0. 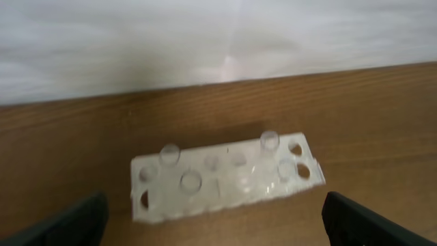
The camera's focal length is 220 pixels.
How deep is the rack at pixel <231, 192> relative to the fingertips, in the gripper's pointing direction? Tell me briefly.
To be level with the rack at pixel <231, 192>, the gripper must still advance 8.7 cm.

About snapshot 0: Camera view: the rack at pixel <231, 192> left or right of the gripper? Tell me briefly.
To bring the tool in line with the rack at pixel <231, 192>, nudge it right.

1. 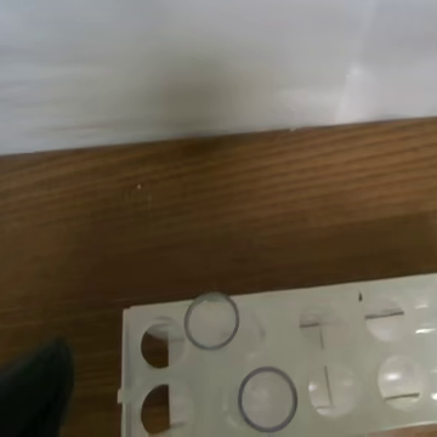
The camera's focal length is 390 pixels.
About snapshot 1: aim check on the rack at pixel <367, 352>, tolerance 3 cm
no

